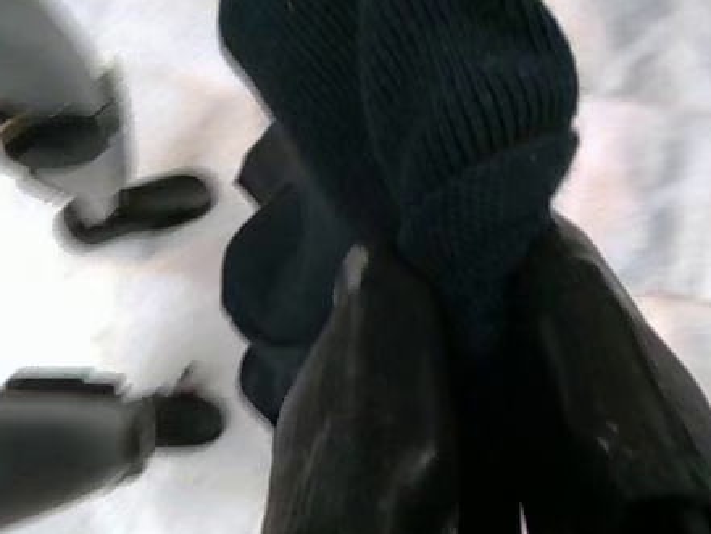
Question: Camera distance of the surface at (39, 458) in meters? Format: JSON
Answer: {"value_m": 0.369}

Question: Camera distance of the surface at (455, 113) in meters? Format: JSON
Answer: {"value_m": 0.064}

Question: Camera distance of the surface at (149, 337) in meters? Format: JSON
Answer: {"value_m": 0.801}

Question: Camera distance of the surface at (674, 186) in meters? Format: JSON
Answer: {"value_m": 0.866}

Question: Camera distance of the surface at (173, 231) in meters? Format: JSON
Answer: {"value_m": 0.833}

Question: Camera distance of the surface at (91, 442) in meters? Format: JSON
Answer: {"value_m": 0.419}

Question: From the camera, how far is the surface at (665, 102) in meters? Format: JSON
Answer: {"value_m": 0.886}

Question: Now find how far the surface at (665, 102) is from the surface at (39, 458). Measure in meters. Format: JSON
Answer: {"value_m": 0.873}

